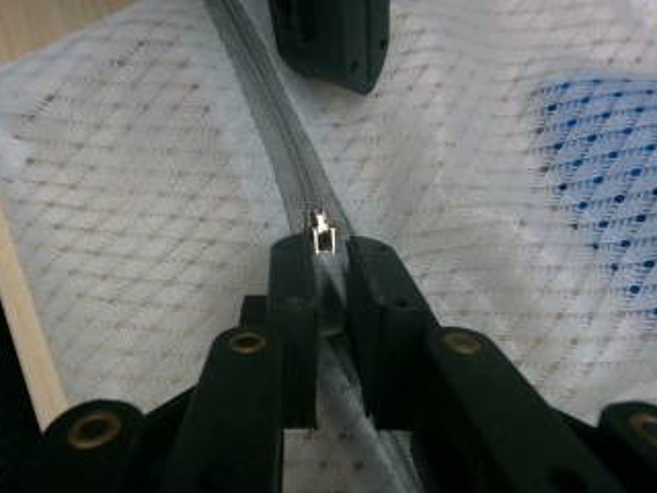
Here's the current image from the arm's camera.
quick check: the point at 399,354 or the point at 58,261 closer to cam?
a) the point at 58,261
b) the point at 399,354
b) the point at 399,354
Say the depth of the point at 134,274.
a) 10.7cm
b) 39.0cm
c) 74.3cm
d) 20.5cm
a) 10.7cm
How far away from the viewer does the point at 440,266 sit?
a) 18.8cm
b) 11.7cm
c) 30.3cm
b) 11.7cm
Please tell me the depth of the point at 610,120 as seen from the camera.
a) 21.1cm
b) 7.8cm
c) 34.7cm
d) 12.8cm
d) 12.8cm
